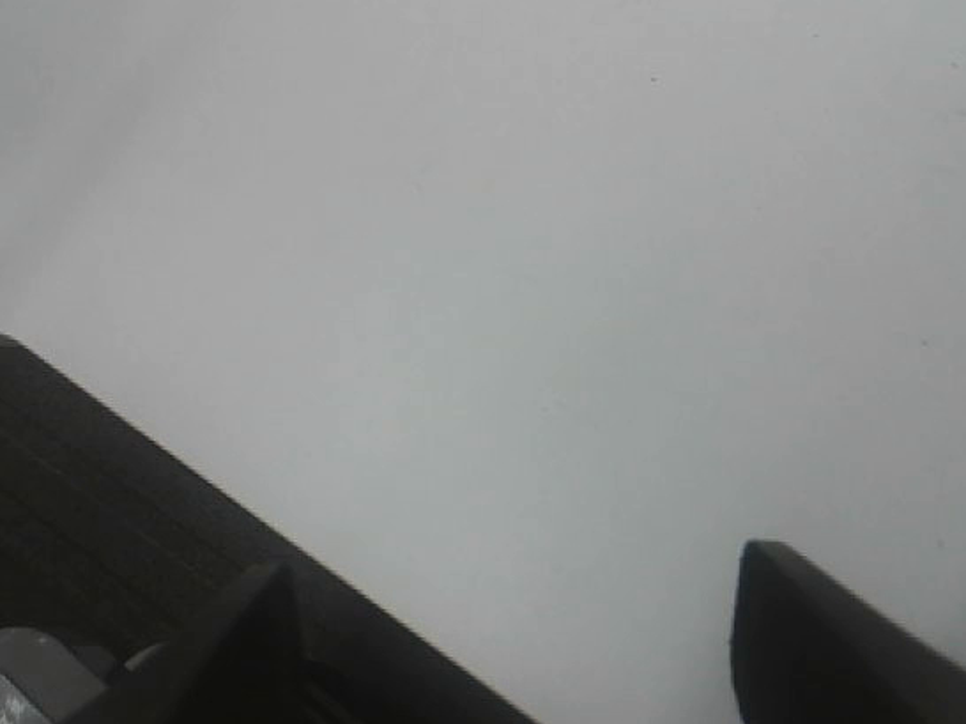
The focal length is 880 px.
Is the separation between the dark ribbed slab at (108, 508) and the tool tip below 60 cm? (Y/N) Y.
